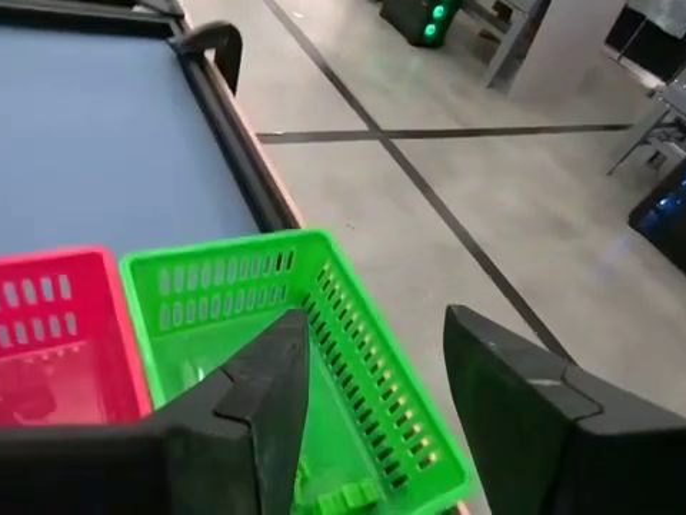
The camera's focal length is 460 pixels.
> Distance of the surface at (488,412) from the lens (meters)?
0.08
> Say how far the surface at (488,412) is from the surface at (612,258). In meters, please.
2.28
> What distance separates the surface at (455,246) from the camera (meters)?
1.77
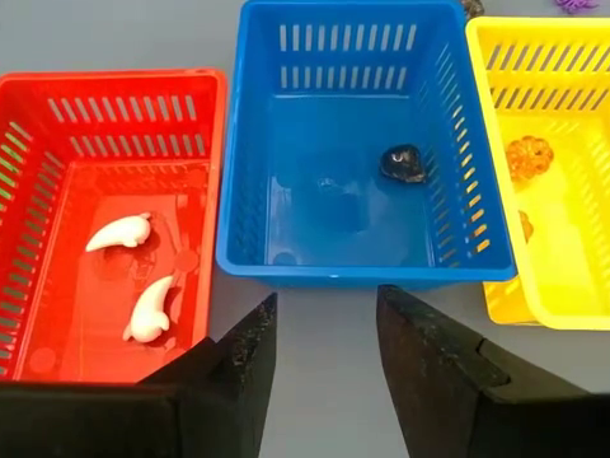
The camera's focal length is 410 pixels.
> Distance of the surface at (356,223) from the lens (meters)?
0.22
> Say how far the surface at (609,346) is from the surface at (487,112). In meters, please.
0.13
> What distance separates the surface at (436,19) from the camera (meters)?
0.22
